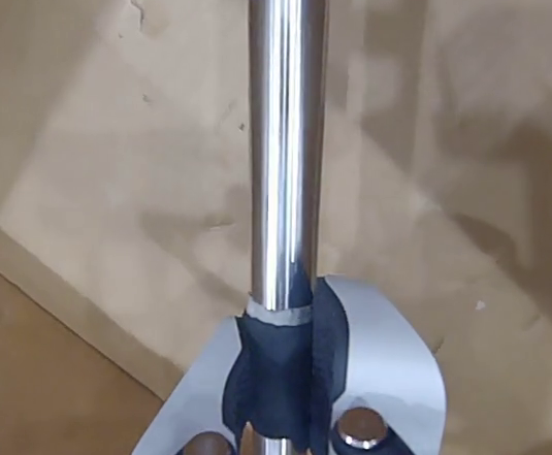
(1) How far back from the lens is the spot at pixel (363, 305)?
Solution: Its depth is about 105 mm.
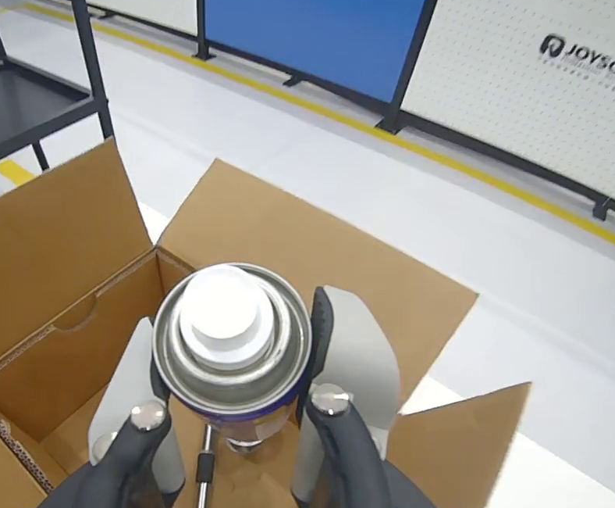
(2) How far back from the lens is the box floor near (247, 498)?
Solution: Its depth is about 374 mm.
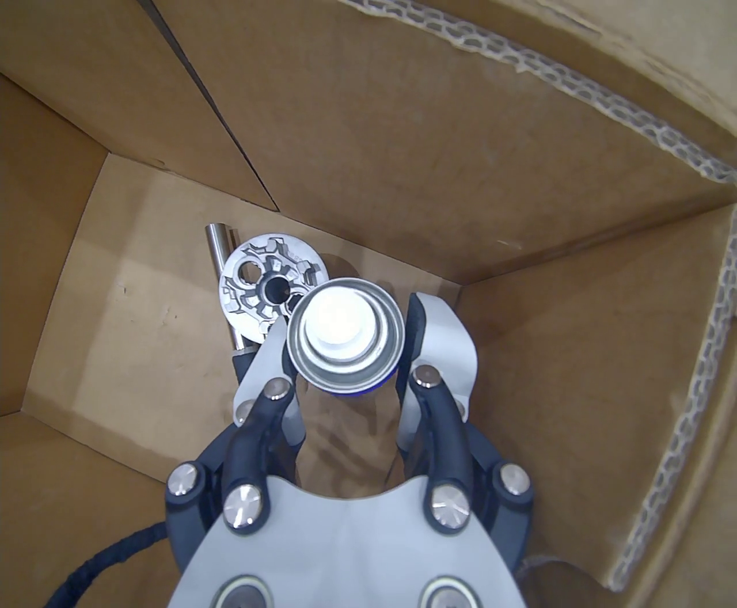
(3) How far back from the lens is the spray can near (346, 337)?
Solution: Its depth is about 90 mm.
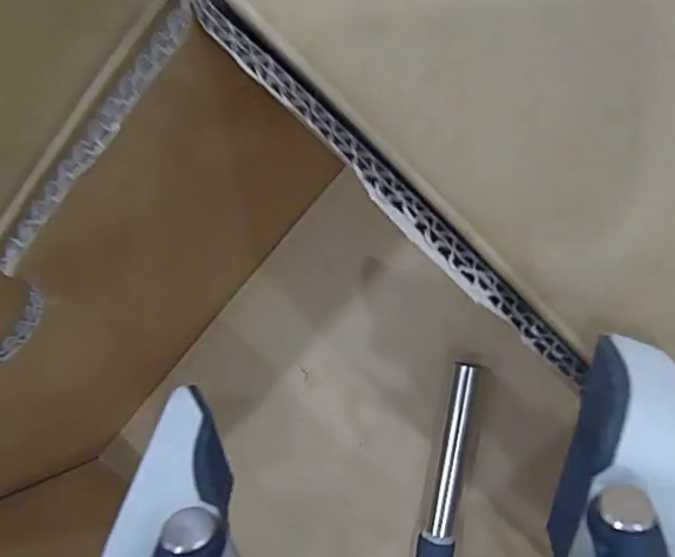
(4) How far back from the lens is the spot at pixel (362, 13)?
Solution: Its depth is about 112 mm.
